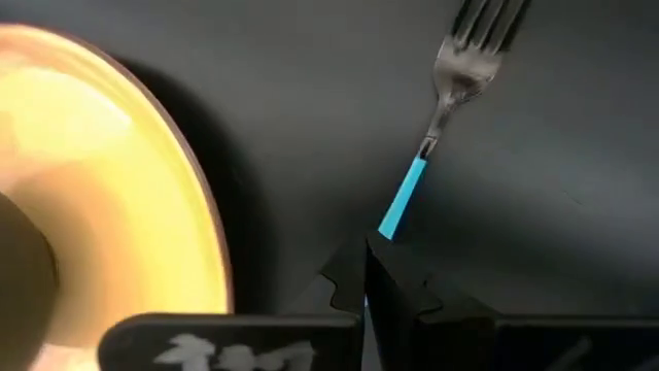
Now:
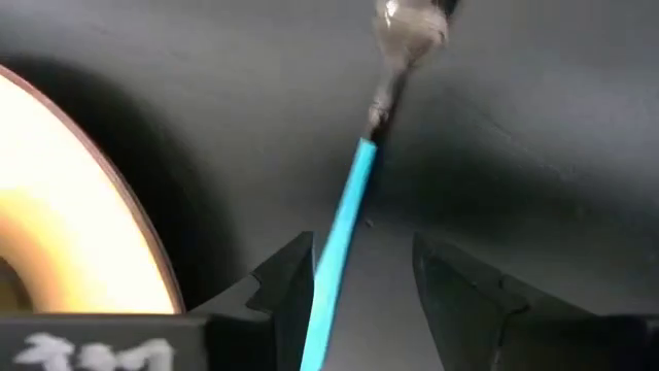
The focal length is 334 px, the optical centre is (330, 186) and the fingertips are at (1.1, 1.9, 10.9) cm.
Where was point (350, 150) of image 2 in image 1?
[399, 171]
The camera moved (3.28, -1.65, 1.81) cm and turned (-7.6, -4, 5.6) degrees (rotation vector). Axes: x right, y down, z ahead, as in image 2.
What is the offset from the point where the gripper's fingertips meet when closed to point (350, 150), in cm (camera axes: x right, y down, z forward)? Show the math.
Match in image 1: (399, 171)
Lens distortion: small
Without the rotation = (399, 171) rotated by (7.6, 4, -5.6) degrees = (421, 117)
Parallax in x = 421 - 350 = 71 px
Pixels from centre = 421 - 330 = 91 px
Depth = (focal length * move right - pixels from centre * move ahead) / parallax = (334 * 3.28 - 91 * 1.81) / 71 = (1095.52 - 164.71) / 71 = 930.81 / 71 = 13.1 cm
Right of the camera = (x - centre x) * depth / focal length = (350 - 330) * 13.1 / 334 = 0.8 cm
Down from the camera = (y - centre y) * depth / focal length = (150 - 186) * 13.1 / 334 = -1.4 cm
From the fingertips = (right, down, depth) - fingertips = (0.8, -1.4, 13.1) - (1.1, 1.9, 10.9) = (-0.3, -3.3, 2.2) cm
Would the fingertips close on that exact spot? no
